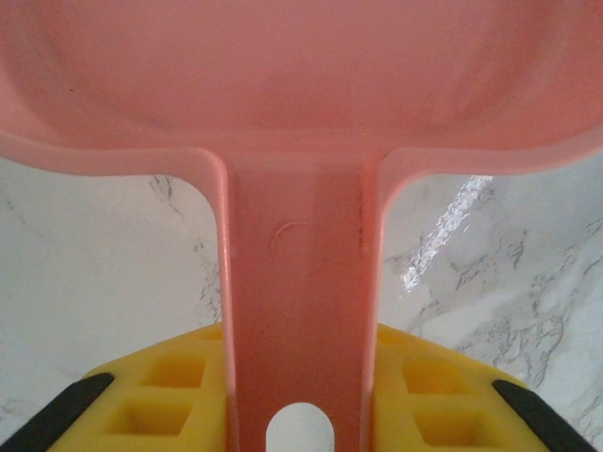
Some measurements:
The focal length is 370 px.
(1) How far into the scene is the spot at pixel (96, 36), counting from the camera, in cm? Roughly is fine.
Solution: About 9 centimetres
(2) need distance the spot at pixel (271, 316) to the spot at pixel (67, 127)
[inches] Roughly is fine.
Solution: About 2 inches
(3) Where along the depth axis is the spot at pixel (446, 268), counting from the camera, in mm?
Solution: About 148 millimetres
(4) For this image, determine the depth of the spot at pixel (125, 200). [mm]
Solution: About 137 millimetres
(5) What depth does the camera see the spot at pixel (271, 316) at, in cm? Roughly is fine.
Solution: About 6 centimetres
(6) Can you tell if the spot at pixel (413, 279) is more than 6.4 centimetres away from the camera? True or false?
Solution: True
